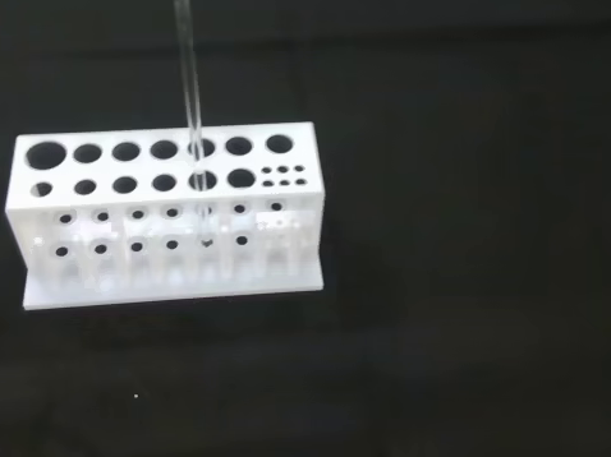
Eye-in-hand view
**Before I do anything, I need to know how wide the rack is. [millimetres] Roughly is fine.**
132 millimeters

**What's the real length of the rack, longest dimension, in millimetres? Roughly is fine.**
228 millimeters

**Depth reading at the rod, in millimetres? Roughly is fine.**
522 millimeters

